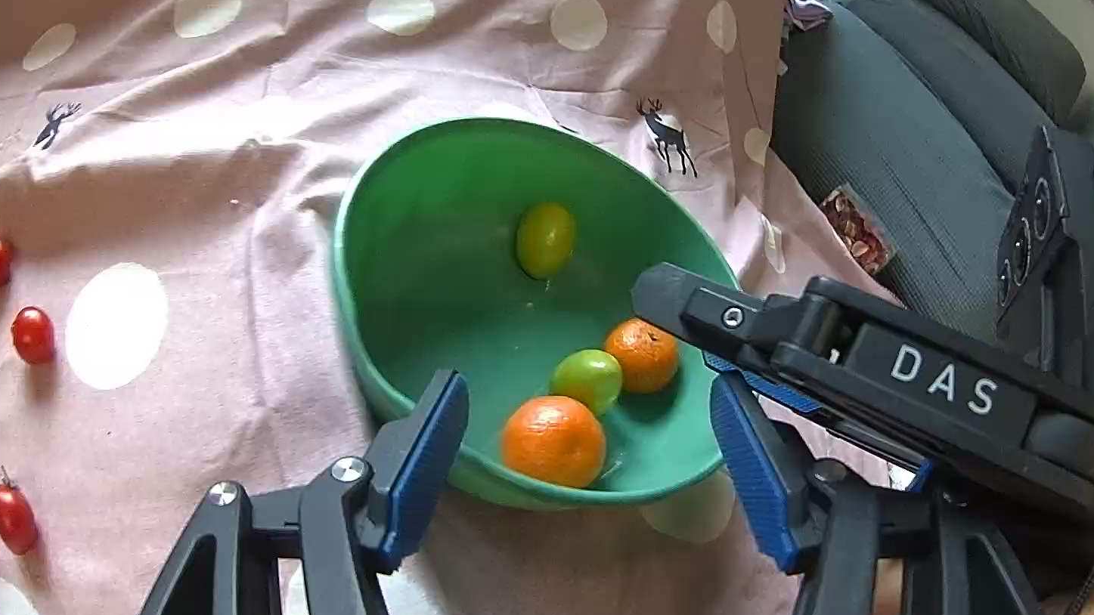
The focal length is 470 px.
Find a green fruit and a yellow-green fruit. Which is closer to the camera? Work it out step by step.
Green fruit: pixel (588, 379), depth ~ 21.2 cm
Yellow-green fruit: pixel (547, 239), depth ~ 27.4 cm
Comparison: 21.2 < 27.4
Closer to the camera: green fruit
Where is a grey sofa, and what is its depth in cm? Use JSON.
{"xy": [934, 107], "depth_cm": 61.6}
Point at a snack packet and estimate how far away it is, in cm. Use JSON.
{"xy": [859, 232], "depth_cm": 54.7}
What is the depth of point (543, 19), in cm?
46.0
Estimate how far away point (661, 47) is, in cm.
50.1
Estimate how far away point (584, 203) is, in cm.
28.6
